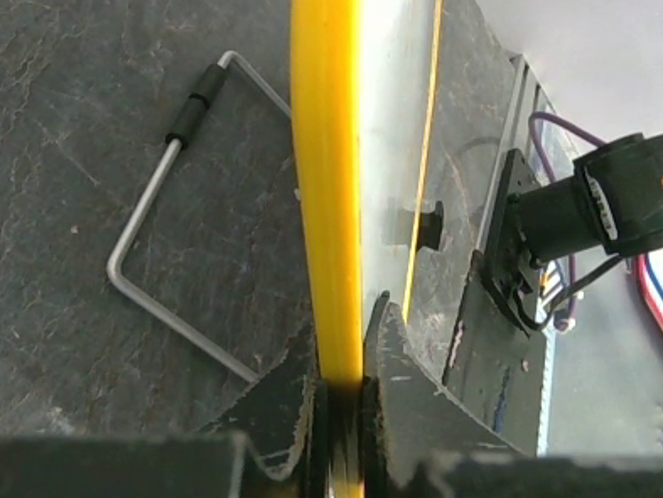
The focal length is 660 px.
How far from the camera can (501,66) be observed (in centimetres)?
70.7

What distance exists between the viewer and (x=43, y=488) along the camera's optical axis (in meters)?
0.034

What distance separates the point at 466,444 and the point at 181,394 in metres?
0.195

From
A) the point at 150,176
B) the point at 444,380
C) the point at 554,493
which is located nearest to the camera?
the point at 554,493

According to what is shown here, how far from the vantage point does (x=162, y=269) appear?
0.266 m

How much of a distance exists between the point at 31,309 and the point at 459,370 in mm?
279

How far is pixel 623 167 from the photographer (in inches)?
18.20

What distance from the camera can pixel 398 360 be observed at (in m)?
0.108

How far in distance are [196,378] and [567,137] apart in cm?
69.0

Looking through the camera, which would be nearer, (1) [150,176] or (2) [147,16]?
(1) [150,176]

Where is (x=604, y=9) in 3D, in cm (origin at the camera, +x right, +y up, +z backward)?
(31.1, 27.2, -73.1)

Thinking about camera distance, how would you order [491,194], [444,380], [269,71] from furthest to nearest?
[491,194]
[444,380]
[269,71]

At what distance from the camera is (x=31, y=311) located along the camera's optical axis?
0.719 ft

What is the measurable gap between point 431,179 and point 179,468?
460 millimetres

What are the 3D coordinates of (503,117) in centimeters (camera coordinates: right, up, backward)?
(17.4, 13.3, -66.0)

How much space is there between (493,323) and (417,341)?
0.108m

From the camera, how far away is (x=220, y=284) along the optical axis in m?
0.288

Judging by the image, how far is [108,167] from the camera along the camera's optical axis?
0.854ft

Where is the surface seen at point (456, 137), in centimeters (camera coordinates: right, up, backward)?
(10.4, 9.3, -54.5)

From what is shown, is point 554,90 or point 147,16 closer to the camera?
point 147,16

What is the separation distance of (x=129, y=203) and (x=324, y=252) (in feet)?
0.658

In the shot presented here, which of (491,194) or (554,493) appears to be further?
(491,194)

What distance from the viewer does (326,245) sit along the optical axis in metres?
0.079
